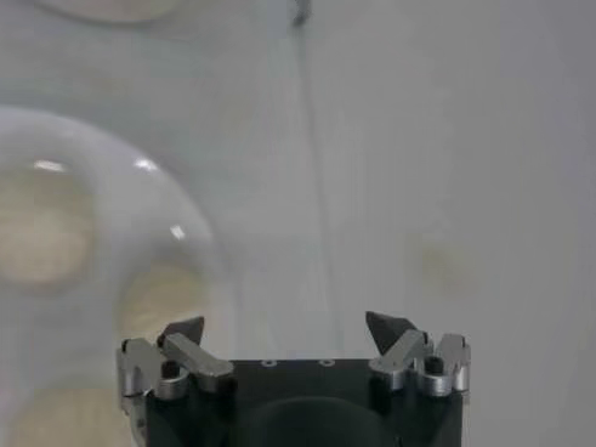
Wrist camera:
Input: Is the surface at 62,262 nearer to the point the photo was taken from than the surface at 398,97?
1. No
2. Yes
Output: 2
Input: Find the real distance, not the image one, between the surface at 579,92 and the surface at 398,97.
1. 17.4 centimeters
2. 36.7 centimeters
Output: 1
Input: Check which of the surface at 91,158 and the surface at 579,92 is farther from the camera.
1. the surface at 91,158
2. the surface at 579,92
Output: 2
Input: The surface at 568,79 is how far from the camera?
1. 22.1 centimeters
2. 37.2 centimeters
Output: 2
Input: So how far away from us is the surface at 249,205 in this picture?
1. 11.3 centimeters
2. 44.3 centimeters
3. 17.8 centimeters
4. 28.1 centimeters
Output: 2
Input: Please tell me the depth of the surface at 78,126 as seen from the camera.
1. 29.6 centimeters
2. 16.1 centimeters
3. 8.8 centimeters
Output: 1
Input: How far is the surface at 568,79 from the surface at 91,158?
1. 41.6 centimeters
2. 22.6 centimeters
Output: 1
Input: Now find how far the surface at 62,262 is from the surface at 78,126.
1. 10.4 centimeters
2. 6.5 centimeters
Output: 1
